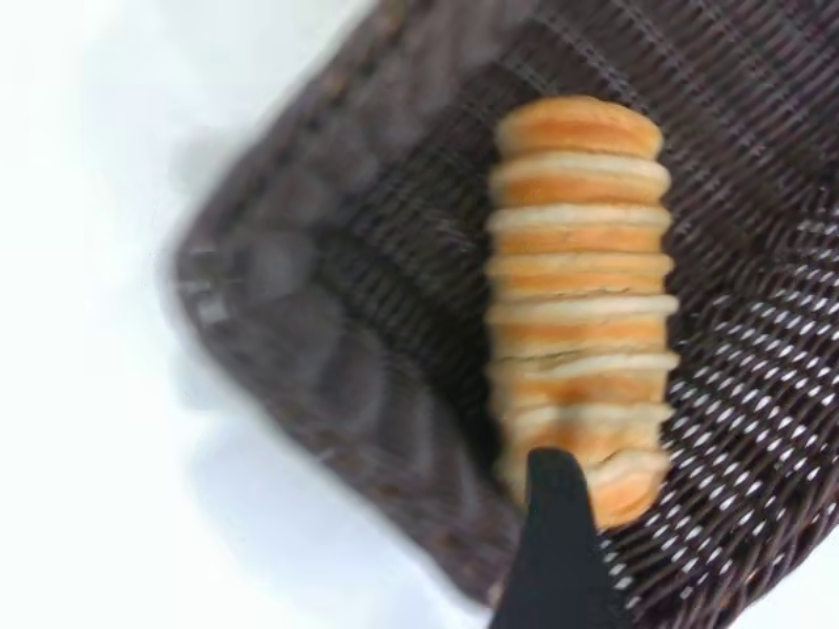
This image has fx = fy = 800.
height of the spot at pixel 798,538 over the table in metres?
It's 0.103 m up.
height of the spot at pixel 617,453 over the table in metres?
It's 0.082 m up.
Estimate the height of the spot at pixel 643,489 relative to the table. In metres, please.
Its height is 0.083 m.
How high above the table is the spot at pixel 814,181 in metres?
It's 0.000 m up.
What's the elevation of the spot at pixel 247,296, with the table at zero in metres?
Its height is 0.082 m.
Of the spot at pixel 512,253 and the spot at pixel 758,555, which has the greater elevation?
The spot at pixel 758,555 is higher.
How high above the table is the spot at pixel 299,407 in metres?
It's 0.105 m up.
